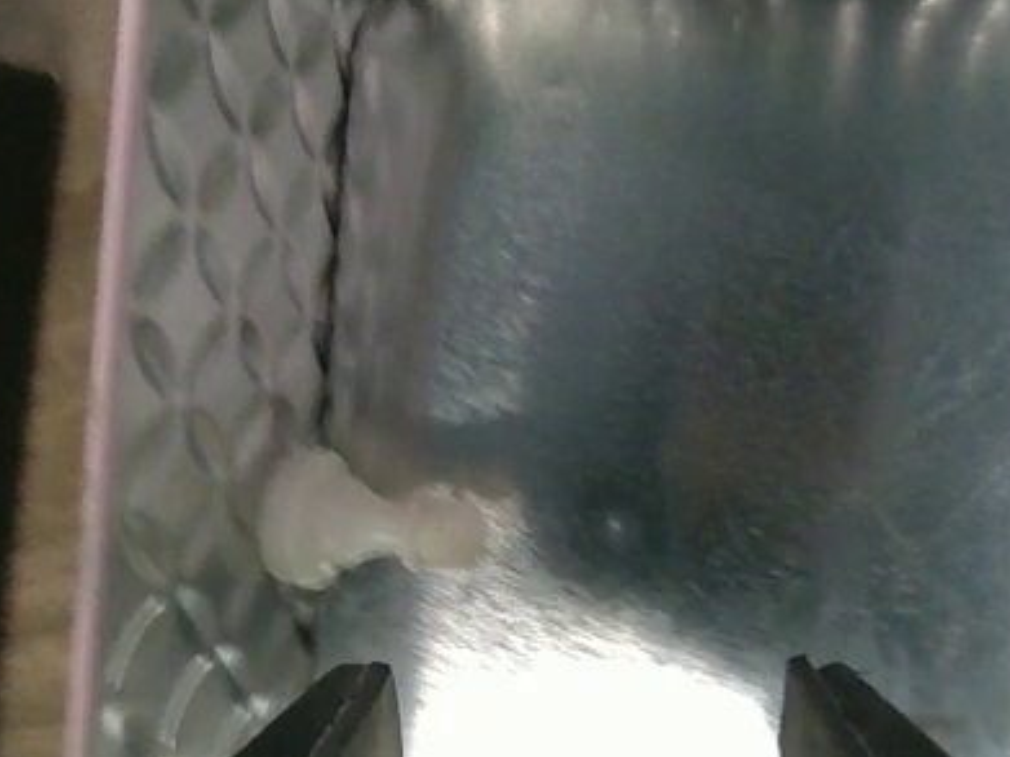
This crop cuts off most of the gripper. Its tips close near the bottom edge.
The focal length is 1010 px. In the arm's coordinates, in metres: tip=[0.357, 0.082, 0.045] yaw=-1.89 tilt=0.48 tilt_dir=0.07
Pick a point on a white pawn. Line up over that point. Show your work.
White pawn: pixel (324, 523)
Spot straight below the gripper: (633, 649)
Error right in the image ≈ -0.033 m
Error up in the image ≈ 0.017 m
Image right, in the arm's axes = (cos(yaw), sin(yaw)) = (cos(-1.89), sin(-1.89)) = (-0.314, -0.949)
Image up, in the arm's axes = (-sin(yaw), cos(yaw)) = (0.949, -0.314)
Move = error right × image right + error up × image up = -0.033 × (-0.314, -0.949) + 0.017 × (0.949, -0.314) = (0.026, 0.026) m
Target = tip + move = (0.357, 0.082) + (0.026, 0.026) = (0.383, 0.108) m
Distance to move = √(0.026² + 0.026²) = 0.037 m
Already lined up (within 0.02 m)? 0.037 ≥ 0.02, so no
